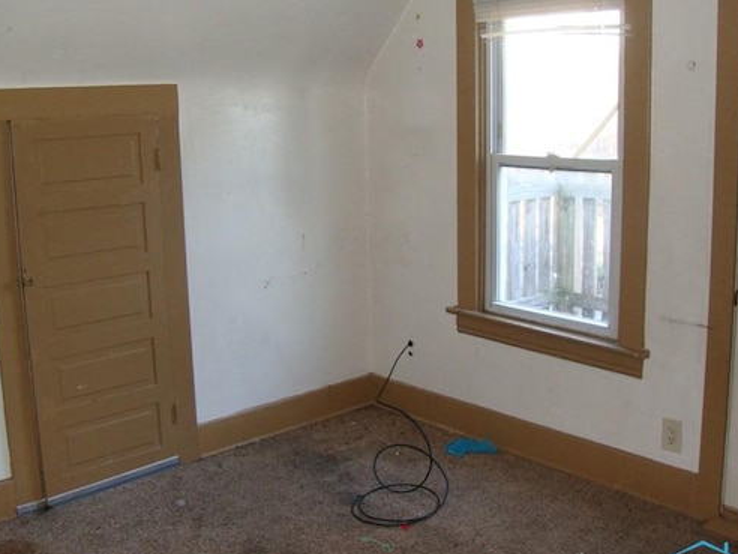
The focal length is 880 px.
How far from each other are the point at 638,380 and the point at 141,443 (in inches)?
80.7

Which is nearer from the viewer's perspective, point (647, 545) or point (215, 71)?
point (647, 545)

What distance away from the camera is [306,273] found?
424 cm

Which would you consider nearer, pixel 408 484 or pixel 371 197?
pixel 408 484

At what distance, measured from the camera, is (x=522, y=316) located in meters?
3.82

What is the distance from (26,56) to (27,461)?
1552 mm

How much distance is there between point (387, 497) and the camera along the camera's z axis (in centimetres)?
355

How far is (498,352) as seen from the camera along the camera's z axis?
3909 mm

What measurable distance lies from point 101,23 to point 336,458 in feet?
6.74

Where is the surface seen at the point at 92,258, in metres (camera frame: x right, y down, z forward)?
(-1.10, -0.07, 3.50)

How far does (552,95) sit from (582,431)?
4.48ft

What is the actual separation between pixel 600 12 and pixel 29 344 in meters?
2.51

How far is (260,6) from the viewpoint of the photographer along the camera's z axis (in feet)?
11.5

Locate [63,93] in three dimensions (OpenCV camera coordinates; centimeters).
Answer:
(-117, -70, 335)

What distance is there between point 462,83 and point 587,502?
5.87ft

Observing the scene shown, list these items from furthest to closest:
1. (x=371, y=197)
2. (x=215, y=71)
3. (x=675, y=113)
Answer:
1. (x=371, y=197)
2. (x=215, y=71)
3. (x=675, y=113)

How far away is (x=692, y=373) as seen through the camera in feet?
10.6

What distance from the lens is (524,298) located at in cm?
386

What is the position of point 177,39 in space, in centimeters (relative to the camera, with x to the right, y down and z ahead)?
(-75, -93, 345)

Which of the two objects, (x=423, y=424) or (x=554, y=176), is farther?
(x=423, y=424)

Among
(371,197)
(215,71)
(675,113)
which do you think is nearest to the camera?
(675,113)

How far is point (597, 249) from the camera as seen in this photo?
351cm

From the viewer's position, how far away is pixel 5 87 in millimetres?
3205
